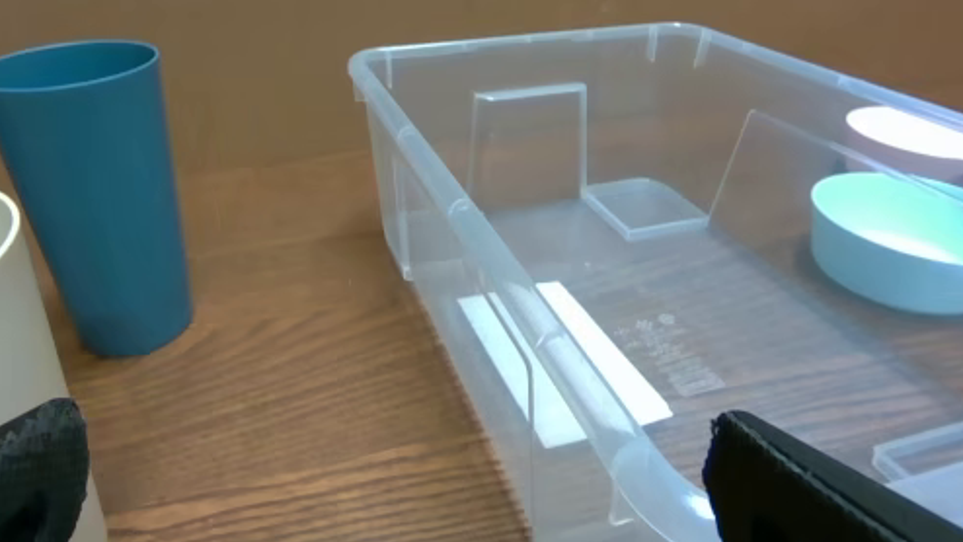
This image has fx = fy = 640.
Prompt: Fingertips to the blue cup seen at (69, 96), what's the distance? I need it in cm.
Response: 26.2cm

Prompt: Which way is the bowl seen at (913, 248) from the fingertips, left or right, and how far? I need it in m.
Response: 0.277m right

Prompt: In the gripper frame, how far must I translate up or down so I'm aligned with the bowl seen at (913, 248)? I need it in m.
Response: 0.097m down

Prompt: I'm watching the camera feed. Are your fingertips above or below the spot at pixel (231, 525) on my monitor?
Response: above

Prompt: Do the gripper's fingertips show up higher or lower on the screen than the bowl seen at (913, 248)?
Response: lower

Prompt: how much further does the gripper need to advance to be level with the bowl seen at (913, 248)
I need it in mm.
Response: 226mm

